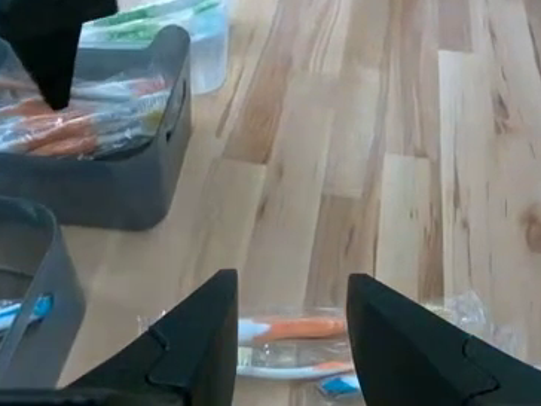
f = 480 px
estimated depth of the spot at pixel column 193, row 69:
44 cm.
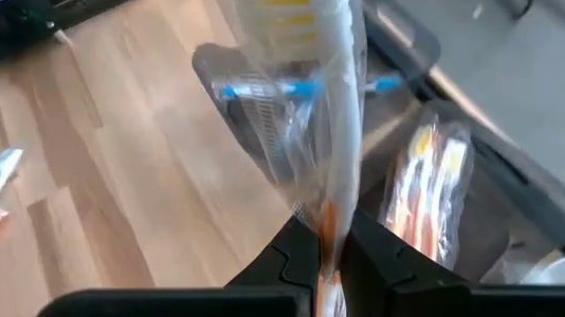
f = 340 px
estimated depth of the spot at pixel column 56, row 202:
36 cm.
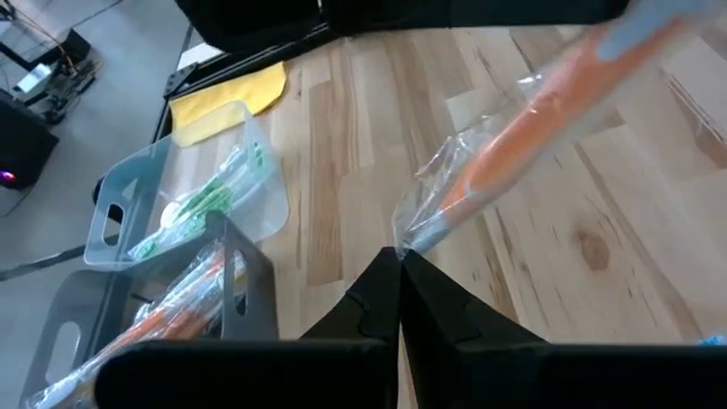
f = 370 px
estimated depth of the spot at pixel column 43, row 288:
205 cm.
